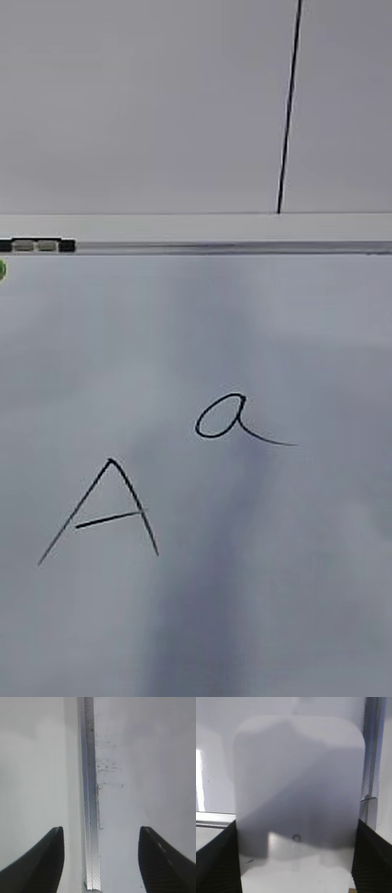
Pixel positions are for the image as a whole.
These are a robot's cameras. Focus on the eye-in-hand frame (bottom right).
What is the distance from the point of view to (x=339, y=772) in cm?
9.5

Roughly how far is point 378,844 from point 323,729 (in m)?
0.056

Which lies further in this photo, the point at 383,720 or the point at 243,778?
the point at 383,720

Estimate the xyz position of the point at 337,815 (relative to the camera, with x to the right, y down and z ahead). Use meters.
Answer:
(0.022, 0.010, 0.100)

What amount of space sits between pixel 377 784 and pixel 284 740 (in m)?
0.157

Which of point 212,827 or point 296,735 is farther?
point 212,827

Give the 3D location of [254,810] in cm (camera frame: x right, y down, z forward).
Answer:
(-1.9, 0.8, 9.9)

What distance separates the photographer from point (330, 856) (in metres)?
0.105

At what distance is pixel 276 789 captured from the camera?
96 mm

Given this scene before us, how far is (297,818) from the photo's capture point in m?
0.099

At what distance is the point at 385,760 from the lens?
21.0 centimetres

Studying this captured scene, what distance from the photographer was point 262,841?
0.103m

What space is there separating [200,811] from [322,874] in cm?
19.0

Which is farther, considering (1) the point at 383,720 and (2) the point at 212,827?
(2) the point at 212,827

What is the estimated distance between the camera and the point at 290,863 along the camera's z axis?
0.106m

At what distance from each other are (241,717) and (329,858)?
182 mm

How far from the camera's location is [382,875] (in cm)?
7.7
